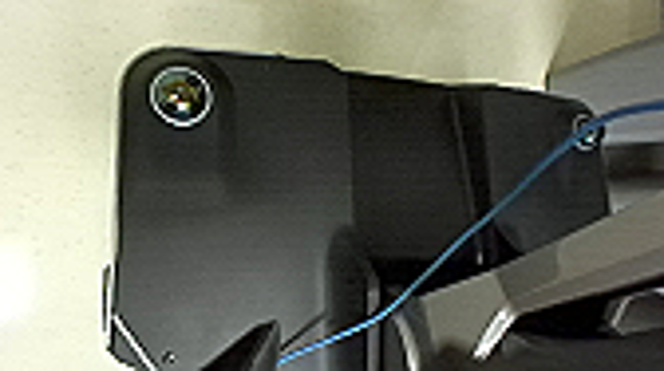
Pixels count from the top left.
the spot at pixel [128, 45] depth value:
57.2 centimeters
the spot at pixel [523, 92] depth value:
49.6 centimeters
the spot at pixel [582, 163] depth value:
52.2 centimeters
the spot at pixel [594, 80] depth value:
78.7 centimeters
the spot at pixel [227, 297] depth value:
33.2 centimeters
